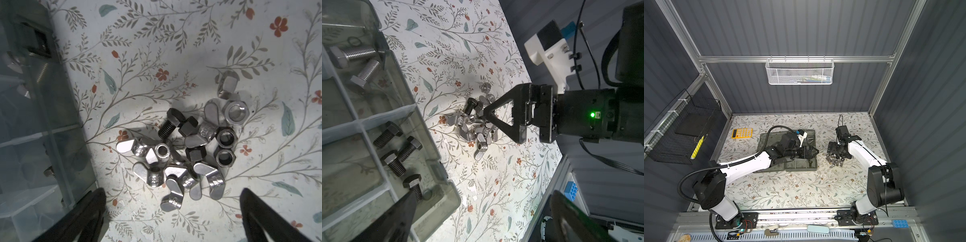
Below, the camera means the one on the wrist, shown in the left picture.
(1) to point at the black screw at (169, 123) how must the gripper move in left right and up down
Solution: 0.3 cm left and 1.4 cm up, then it's aligned.
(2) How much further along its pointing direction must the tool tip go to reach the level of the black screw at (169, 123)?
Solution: Around 7.2 cm to go.
